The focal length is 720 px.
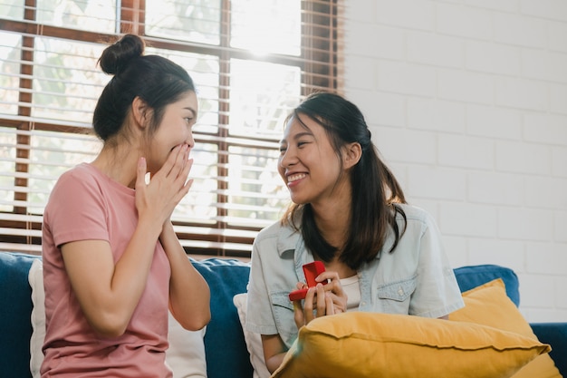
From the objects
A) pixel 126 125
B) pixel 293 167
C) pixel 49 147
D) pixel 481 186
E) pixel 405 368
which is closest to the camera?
pixel 405 368

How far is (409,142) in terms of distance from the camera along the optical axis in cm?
279

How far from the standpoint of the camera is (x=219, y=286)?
1997 mm

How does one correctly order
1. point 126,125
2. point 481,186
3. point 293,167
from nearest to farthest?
point 126,125, point 293,167, point 481,186

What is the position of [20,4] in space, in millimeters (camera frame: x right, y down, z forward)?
(-897, -630, 2455)

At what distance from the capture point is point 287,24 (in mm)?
2771

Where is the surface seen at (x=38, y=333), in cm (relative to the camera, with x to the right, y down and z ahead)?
(-57, 34, 168)

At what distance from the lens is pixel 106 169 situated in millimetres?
1399

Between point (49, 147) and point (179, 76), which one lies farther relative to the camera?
point (49, 147)

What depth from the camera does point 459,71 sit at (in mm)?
2912

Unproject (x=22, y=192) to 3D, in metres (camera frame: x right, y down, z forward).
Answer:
(-0.85, 0.01, 2.35)

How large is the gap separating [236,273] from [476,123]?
134 cm

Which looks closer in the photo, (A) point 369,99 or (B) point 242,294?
(B) point 242,294

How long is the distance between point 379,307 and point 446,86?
138cm

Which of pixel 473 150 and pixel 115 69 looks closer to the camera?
pixel 115 69

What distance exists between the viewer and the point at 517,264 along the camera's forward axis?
2.88 m

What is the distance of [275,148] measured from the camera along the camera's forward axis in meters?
2.67

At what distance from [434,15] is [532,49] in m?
0.48

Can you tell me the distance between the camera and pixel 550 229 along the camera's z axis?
296 cm

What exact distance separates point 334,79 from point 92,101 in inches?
35.1

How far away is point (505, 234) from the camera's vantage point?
2881mm

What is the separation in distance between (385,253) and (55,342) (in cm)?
86

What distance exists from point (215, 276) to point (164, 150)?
673mm
